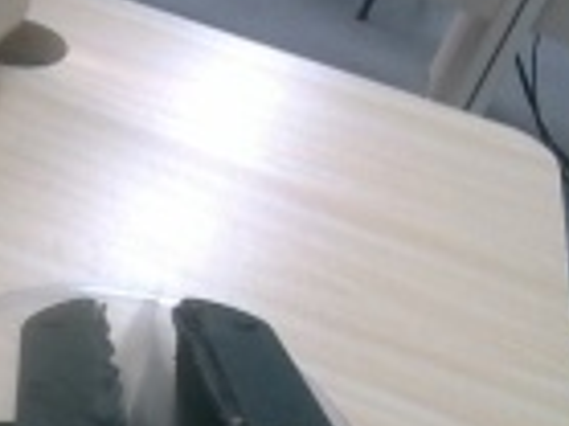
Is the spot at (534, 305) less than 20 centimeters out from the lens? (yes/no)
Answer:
No.
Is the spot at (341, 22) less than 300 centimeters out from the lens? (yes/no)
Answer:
Yes.
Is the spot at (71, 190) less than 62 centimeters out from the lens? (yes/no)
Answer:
Yes.
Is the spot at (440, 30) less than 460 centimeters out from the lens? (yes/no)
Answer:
Yes.
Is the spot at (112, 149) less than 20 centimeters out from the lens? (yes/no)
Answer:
No.
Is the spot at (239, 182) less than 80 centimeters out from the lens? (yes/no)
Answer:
Yes.
